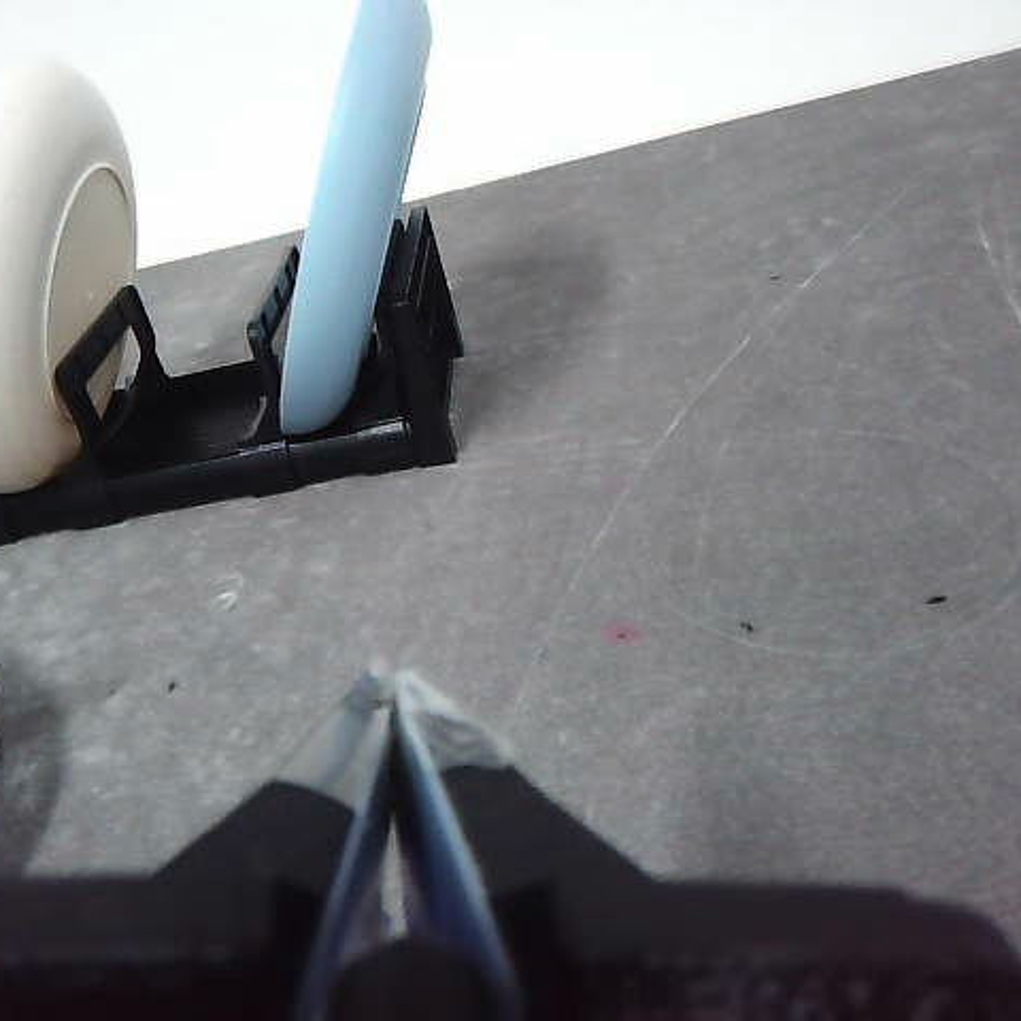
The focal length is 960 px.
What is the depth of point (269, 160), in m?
0.738
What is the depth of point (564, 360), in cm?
46.4
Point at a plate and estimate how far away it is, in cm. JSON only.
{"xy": [41, 211], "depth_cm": 38.0}
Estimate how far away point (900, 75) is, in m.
0.660
